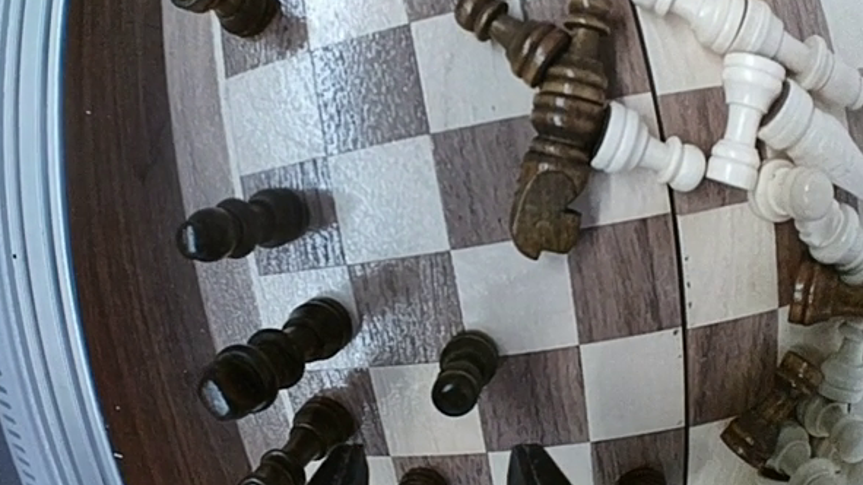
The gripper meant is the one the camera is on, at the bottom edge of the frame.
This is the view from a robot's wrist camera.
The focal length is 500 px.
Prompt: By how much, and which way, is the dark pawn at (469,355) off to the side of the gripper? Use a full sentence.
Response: The sideways correction needed to align the end effector with the dark pawn at (469,355) is 0.008 m to the right.

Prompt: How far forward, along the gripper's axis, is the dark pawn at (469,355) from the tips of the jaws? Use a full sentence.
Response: The axial distance from the jaws to the dark pawn at (469,355) is 0.032 m.

